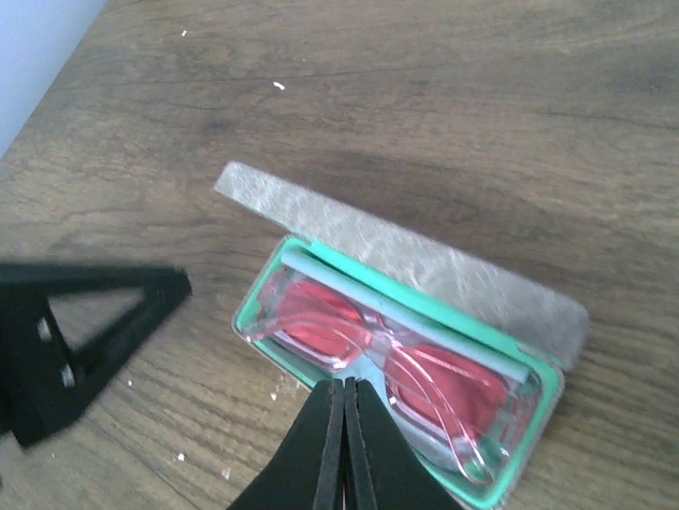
Figure out whether point (524, 28) or point (67, 101) is nearer the camera. Answer: Point (524, 28).
Figure out whether point (271, 281) or point (301, 170) is nearer the camera. Answer: Point (271, 281).
Figure out whether point (622, 167) or point (231, 19) is nearer the camera. Answer: Point (622, 167).
Range to point (431, 194)? A rough figure will do. Answer: About 24 centimeters.
Distance, point (67, 101) to point (622, 167)? A rough figure will do. Answer: About 57 centimeters.
